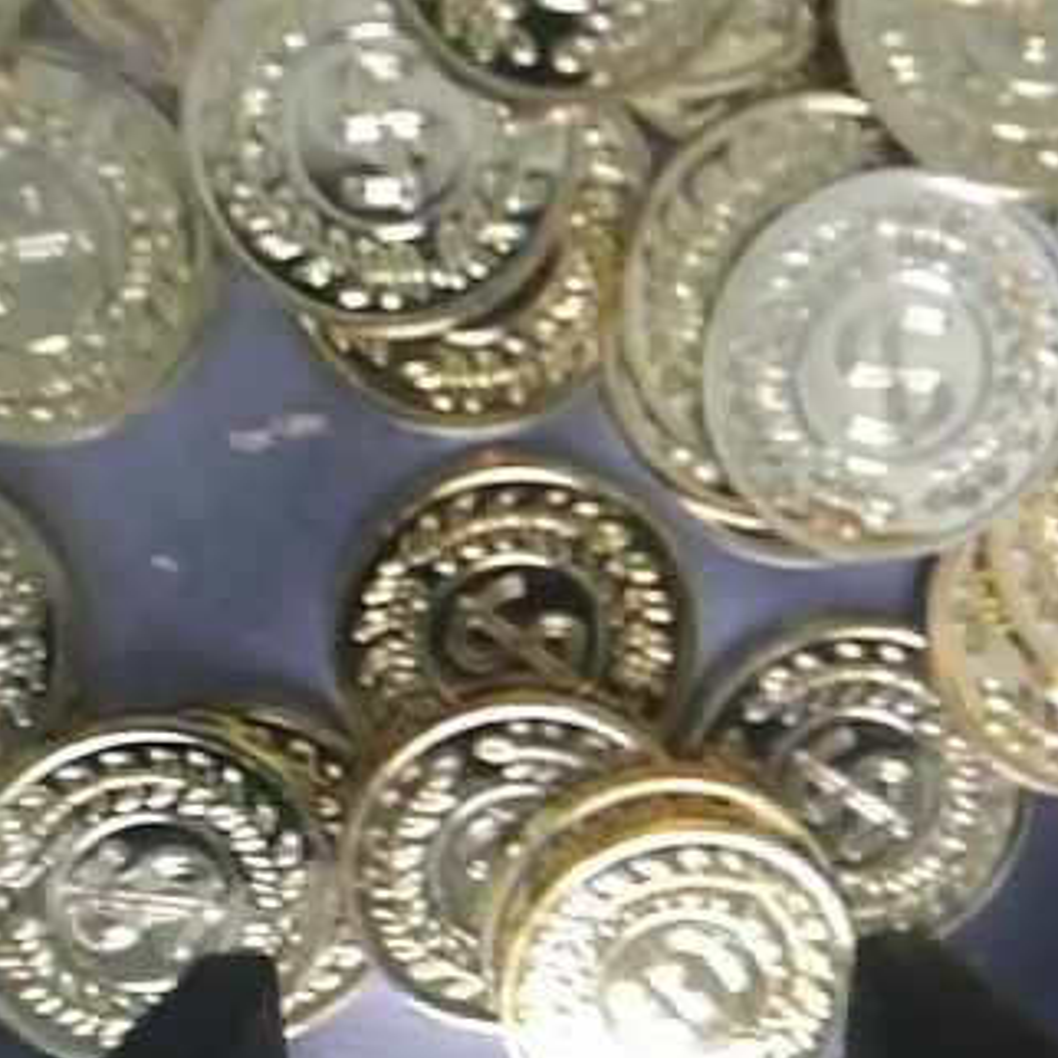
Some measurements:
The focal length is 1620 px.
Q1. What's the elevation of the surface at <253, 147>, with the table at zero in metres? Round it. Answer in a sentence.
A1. It's 0.00m up.

